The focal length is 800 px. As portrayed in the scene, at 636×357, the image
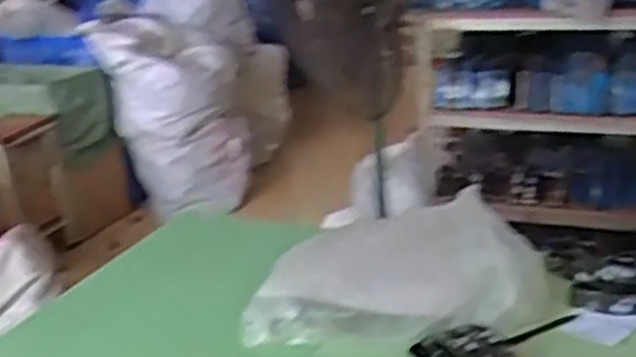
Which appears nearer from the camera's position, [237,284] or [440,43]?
[237,284]

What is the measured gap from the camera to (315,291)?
1.244 metres

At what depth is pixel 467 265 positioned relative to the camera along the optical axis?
3.998 ft

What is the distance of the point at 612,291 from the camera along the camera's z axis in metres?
1.228

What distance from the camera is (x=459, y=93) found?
2.242 meters

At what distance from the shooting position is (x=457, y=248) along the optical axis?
1.237 metres

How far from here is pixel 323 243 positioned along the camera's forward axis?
1344mm

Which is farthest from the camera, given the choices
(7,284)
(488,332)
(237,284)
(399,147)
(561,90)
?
(399,147)

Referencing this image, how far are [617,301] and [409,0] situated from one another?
4.070 ft

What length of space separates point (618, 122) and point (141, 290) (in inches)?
53.66

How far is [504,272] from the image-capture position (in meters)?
1.177

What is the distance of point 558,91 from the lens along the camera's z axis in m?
2.195

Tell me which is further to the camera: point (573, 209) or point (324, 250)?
point (573, 209)

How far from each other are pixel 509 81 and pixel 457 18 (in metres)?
0.227

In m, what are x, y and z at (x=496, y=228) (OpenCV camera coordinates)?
(0.287, 0.080, 1.285)

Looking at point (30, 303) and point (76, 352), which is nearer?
point (76, 352)

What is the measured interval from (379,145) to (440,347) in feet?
5.618

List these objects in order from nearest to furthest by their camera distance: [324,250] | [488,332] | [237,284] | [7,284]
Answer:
[488,332] < [324,250] < [237,284] < [7,284]

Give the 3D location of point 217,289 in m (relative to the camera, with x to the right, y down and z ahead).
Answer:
(-0.202, 0.223, 1.624)

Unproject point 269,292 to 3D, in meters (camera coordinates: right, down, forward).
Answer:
(-0.076, 0.178, 1.258)

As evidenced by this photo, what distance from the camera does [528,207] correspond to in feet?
7.933

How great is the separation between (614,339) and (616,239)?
1.262 meters

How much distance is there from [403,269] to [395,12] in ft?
4.028
